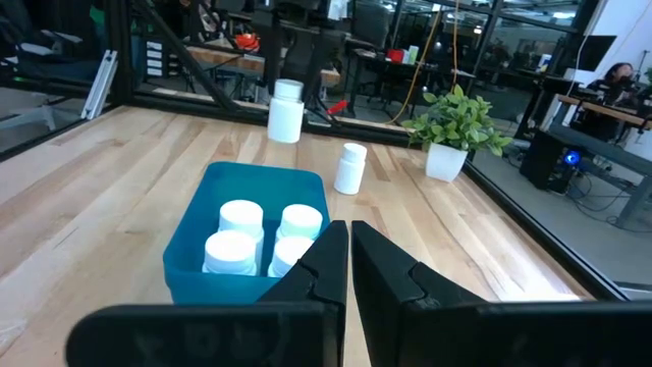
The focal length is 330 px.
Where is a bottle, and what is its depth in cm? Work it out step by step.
Location: (354, 153)
Opposite edges: (345, 194), (356, 144)
Span in pixels = √((356 - 345)² + (194 - 144)²) = 51 px
Physical span ≈ 7.6 cm
Distance from the camera = focal length · physical span / span in pixels = 330 · 7.6 / 51 = 49.2 cm
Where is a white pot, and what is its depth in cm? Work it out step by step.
Location: (446, 158)
Opposite edges: (427, 159), (461, 167)
Span in pixels = √((461 - 427)² + (167 - 159)²) = 35 px
Physical span ≈ 6.0 cm
Distance from the camera = focal length · physical span / span in pixels = 330 · 6.0 / 35 = 56.6 cm
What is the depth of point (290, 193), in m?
0.386
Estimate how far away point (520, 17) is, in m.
3.552
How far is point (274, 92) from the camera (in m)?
0.382
